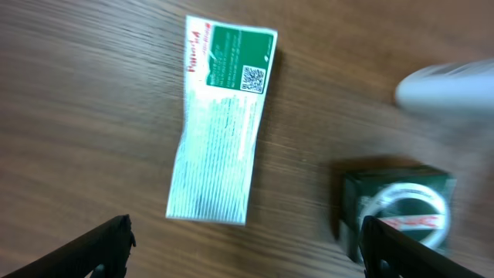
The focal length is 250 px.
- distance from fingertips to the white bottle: 147 mm
